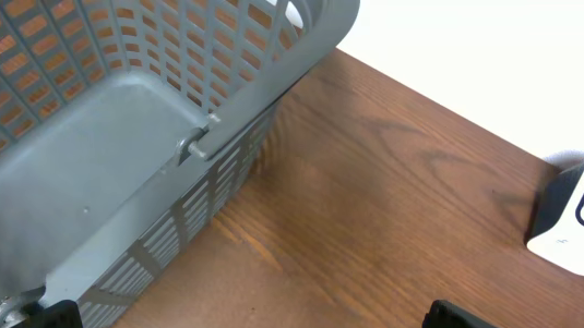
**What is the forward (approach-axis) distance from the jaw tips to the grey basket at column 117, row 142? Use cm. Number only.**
36.9

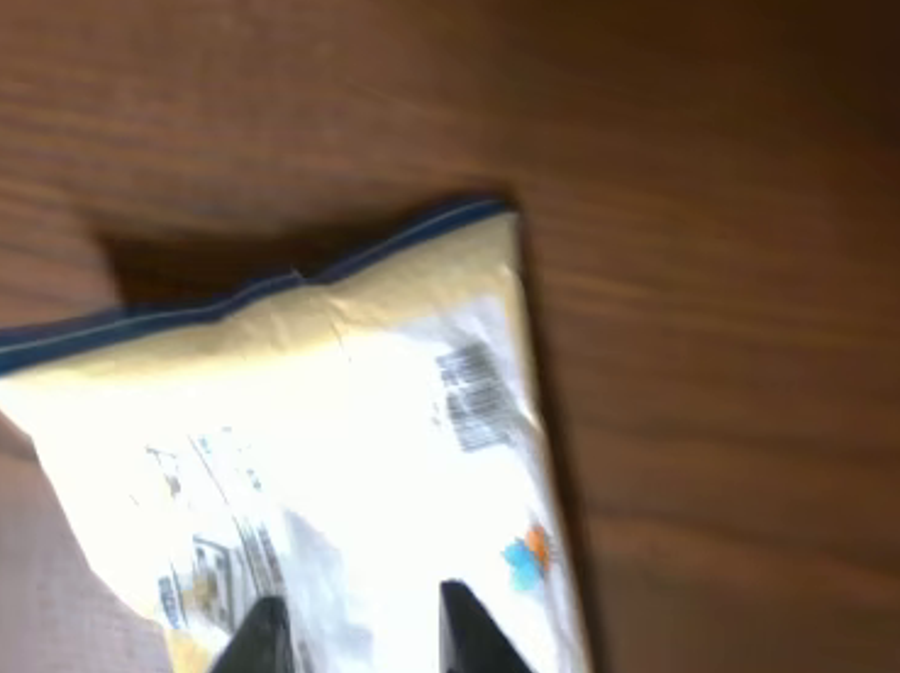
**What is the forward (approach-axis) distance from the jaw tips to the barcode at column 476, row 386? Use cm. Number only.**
12.3

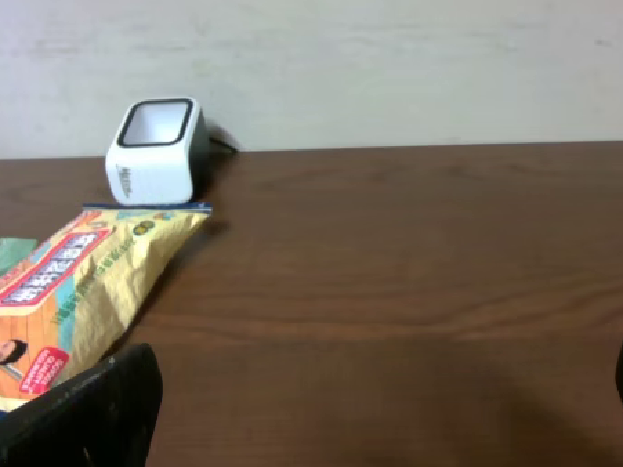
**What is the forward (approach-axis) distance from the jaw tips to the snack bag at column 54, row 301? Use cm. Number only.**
17.1

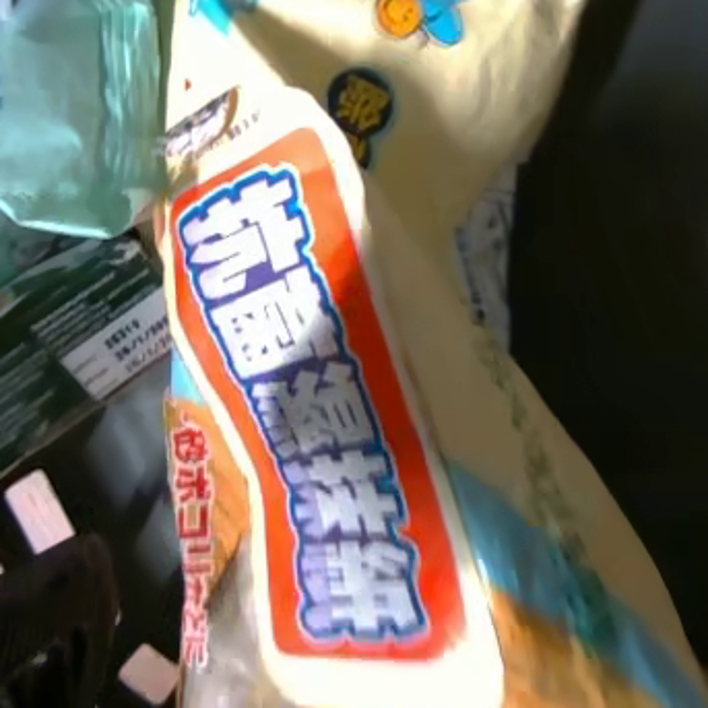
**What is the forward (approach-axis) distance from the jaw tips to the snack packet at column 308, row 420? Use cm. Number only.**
2.3

